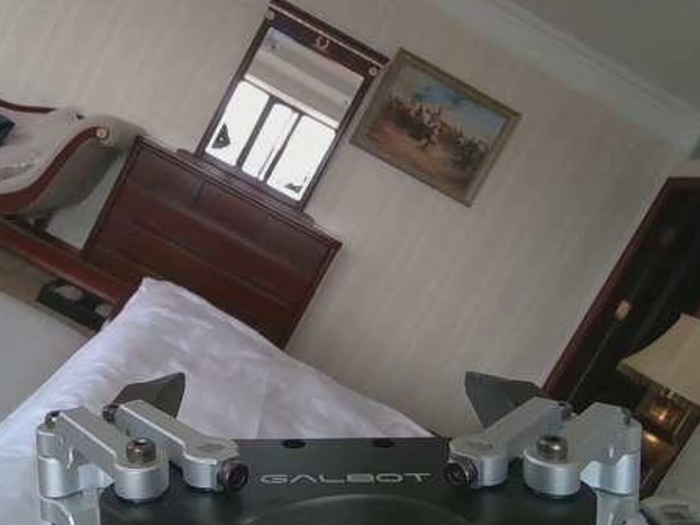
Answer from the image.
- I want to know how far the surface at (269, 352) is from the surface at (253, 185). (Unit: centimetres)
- about 201.6 centimetres
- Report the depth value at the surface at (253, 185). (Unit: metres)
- about 3.465 metres
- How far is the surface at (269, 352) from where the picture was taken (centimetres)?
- about 159.5 centimetres
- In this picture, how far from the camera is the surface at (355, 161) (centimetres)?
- about 356.5 centimetres
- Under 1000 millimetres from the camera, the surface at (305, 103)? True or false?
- false
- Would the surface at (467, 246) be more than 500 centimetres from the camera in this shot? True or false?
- false
